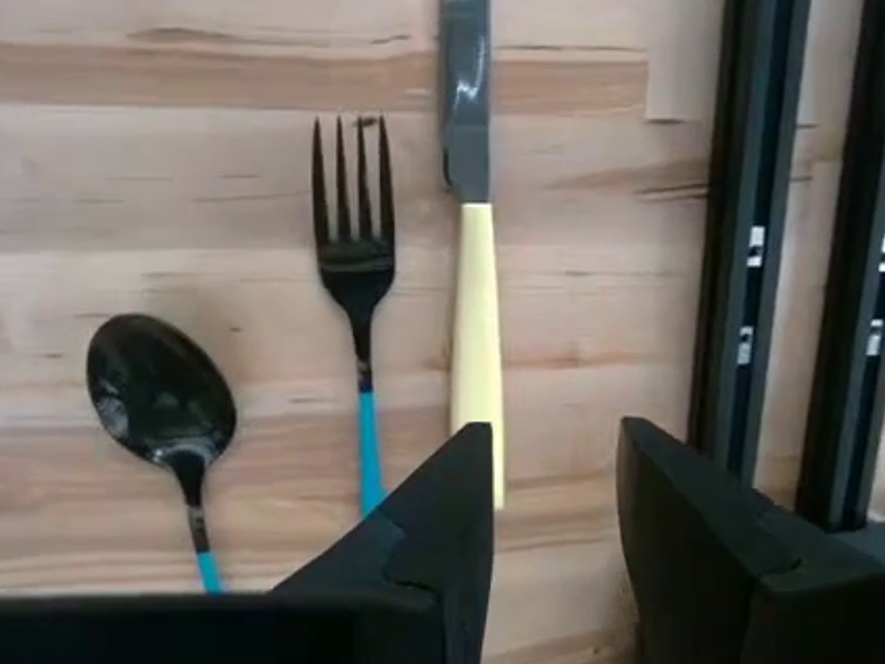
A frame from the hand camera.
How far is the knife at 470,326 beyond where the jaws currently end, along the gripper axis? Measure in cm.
11.9 cm
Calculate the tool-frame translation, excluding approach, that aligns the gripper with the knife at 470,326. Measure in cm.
left 1.6 cm and down 2.3 cm
